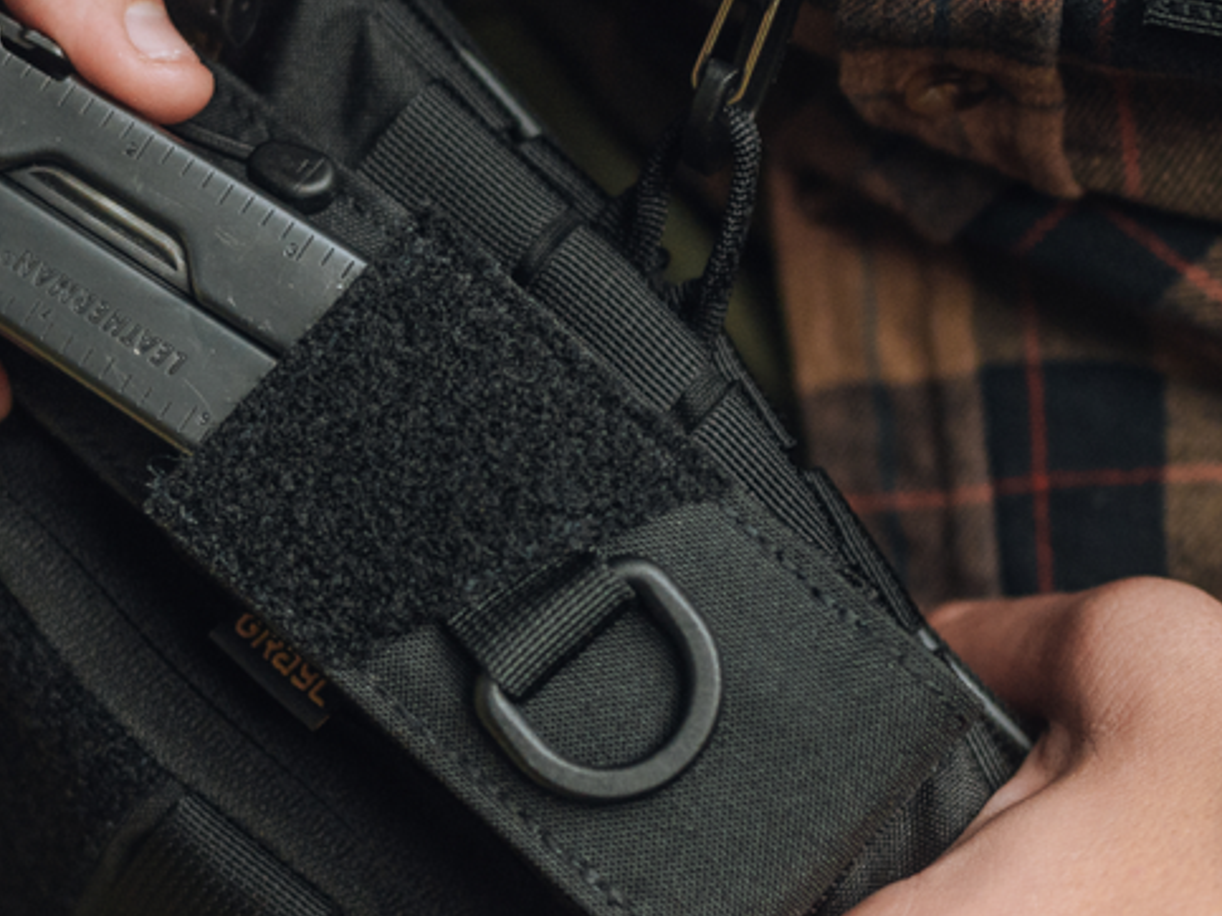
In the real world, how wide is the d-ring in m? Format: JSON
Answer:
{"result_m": 0.026}
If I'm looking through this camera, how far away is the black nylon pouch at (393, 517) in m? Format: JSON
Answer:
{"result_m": 0.268}
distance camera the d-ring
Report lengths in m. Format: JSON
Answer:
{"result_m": 0.263}
